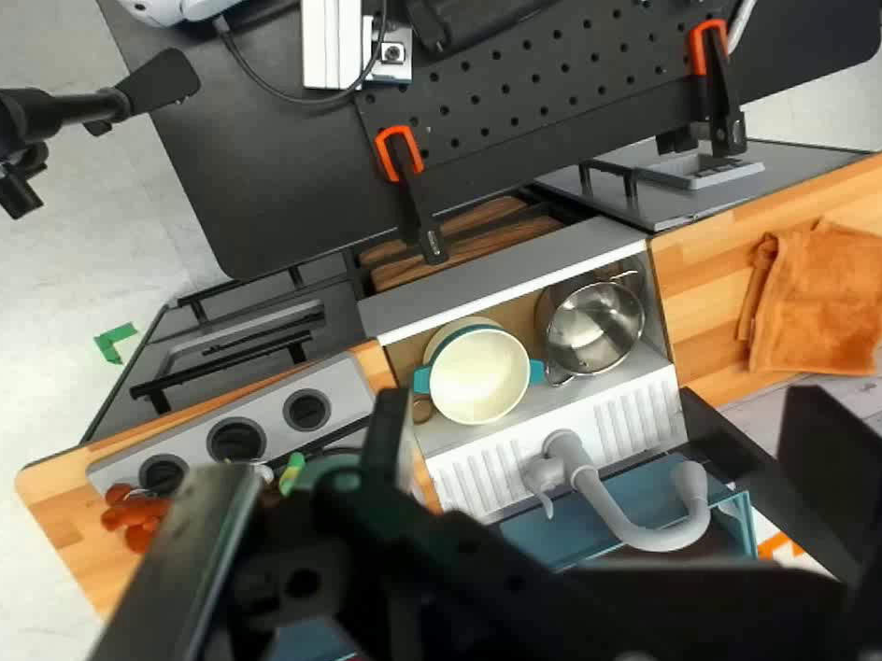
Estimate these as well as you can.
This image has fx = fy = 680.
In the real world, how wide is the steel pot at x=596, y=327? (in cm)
Maybe 13.5 centimetres.
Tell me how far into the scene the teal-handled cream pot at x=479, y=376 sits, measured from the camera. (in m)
0.849 metres, roughly.
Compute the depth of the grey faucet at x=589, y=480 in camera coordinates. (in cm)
That's 77.7 centimetres.
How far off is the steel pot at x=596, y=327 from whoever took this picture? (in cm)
About 87.1 centimetres.
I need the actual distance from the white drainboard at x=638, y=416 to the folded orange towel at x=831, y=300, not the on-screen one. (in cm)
Just about 27.5 centimetres.
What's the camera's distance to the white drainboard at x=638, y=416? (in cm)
Close to 84.3 centimetres.
